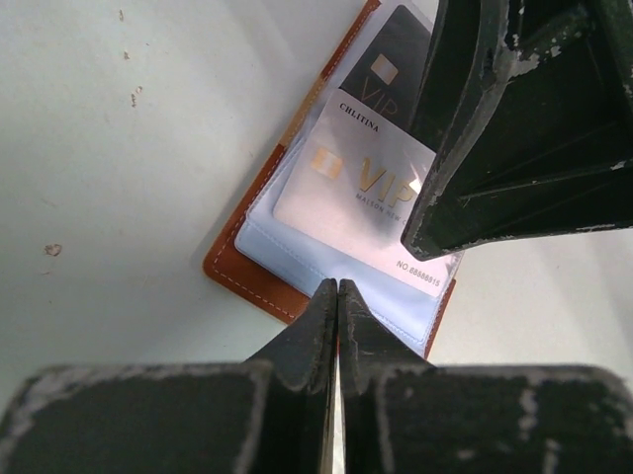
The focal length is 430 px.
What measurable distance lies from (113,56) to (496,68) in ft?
0.418

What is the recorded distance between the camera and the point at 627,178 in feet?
0.367

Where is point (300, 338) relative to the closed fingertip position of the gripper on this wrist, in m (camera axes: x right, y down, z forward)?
(-0.011, 0.004, -0.057)

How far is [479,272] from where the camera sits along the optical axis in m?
0.215

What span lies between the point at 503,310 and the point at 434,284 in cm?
6.5

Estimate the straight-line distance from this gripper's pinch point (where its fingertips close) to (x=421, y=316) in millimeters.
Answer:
43

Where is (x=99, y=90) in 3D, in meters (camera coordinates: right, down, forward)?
(-0.073, -0.049, 0.147)

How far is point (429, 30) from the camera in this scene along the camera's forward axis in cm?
21.4

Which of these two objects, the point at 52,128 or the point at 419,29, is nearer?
the point at 52,128

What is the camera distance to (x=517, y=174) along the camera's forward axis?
0.393ft

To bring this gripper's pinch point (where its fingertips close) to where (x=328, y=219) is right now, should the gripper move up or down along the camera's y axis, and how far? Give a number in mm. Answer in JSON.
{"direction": "up", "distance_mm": 25}

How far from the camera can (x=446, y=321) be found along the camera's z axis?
0.652ft

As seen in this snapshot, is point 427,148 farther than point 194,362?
Yes

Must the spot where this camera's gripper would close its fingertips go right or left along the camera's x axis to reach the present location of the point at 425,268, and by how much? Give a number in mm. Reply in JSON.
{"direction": "right", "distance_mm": 39}

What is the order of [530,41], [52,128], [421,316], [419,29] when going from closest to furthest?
[530,41], [52,128], [421,316], [419,29]

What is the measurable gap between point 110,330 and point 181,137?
0.070 m

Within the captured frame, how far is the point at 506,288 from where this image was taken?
222mm

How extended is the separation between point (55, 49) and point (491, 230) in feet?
0.508

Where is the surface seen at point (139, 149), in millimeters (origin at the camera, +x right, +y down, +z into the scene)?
(-60, -30, 149)

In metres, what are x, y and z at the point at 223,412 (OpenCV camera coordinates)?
(-0.007, 0.013, 0.031)

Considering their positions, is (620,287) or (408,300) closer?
(408,300)

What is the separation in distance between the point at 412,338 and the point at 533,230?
0.211ft

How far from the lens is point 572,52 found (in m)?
0.095

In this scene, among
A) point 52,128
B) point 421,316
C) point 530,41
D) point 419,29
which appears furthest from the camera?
point 419,29

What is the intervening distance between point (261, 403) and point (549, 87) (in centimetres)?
10.5

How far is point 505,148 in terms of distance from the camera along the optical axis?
116 millimetres

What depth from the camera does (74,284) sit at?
0.438ft
